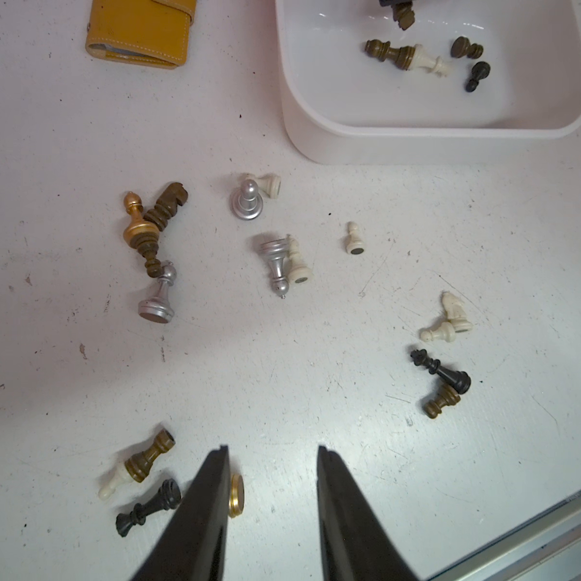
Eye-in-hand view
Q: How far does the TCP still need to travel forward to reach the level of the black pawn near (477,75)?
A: 0.289 metres
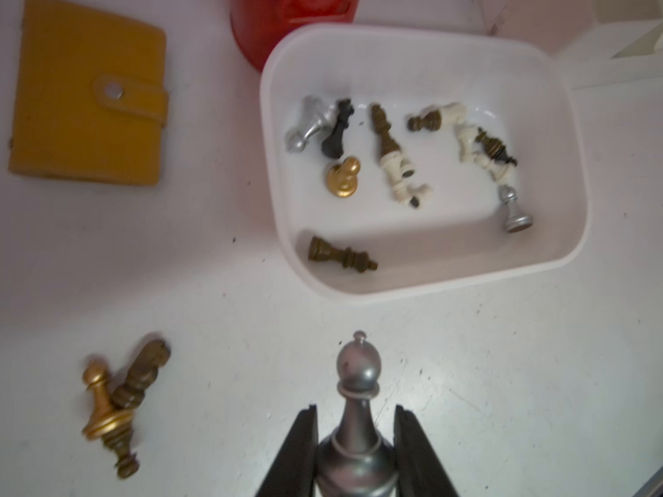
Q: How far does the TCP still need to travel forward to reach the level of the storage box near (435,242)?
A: 0.181 metres
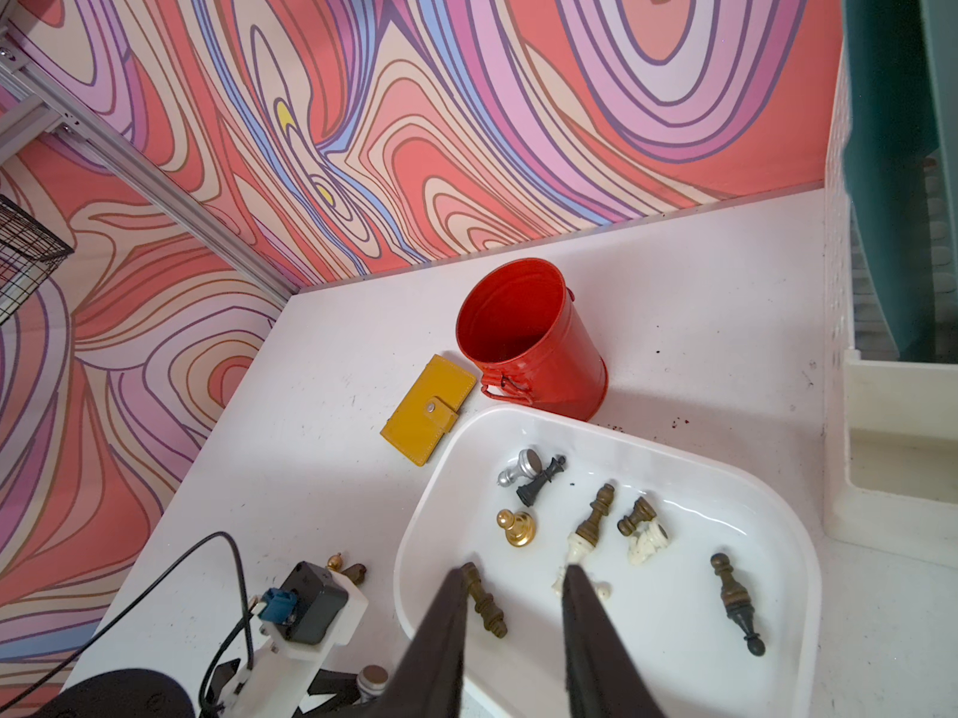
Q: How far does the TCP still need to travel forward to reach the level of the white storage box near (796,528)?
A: 0.086 metres
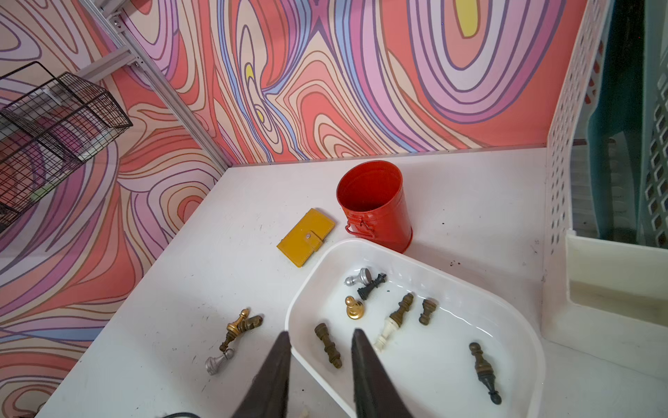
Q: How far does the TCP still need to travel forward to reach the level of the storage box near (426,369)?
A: 0.104 metres
